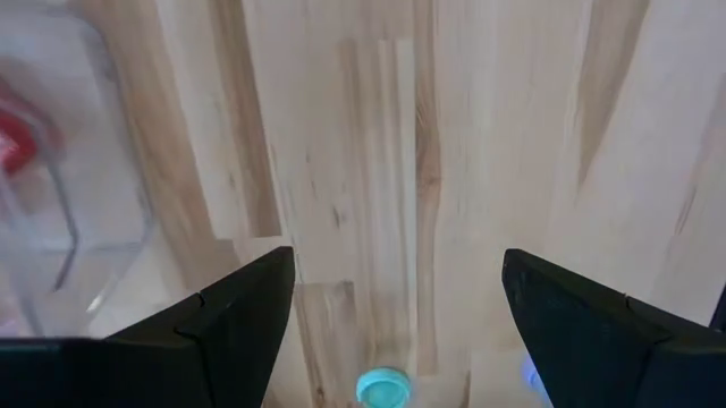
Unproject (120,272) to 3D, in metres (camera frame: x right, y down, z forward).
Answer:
(-0.167, 0.045, 0.249)

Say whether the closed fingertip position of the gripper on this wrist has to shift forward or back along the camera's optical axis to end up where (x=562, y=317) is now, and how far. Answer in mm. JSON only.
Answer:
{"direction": "back", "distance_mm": 30}

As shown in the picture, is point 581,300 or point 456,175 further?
point 456,175

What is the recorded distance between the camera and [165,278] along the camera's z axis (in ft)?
0.826

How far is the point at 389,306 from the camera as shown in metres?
0.267

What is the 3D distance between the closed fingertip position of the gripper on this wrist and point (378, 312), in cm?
17.0

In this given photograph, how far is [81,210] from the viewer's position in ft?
0.752

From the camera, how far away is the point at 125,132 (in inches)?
8.29

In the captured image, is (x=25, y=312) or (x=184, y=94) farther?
(x=25, y=312)

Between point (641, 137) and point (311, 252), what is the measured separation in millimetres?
218

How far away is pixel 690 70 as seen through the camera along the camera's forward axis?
206mm

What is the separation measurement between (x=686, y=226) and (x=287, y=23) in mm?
287

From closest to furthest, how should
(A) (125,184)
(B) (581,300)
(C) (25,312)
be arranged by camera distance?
(B) (581,300)
(A) (125,184)
(C) (25,312)

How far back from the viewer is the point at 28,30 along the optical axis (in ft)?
0.617

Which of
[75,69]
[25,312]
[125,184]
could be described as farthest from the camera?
[25,312]

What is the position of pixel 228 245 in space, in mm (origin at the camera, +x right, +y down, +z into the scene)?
(-91, 25, 243)

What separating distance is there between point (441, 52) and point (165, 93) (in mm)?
154

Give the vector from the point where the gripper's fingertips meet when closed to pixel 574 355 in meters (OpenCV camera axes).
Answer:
(0.033, 0.012, -0.034)

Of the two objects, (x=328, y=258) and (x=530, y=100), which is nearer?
(x=530, y=100)

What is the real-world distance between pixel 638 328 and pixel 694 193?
0.245 m

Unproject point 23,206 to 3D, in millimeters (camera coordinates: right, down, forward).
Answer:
(-214, 0, 227)

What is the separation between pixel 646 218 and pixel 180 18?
0.307m

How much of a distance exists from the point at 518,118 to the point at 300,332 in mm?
211

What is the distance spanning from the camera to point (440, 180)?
0.751 ft

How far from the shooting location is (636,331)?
0.061 metres

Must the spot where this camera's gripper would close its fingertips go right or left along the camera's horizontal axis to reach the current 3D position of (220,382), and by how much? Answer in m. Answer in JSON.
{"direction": "left", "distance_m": 0.036}

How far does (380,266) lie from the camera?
253 millimetres
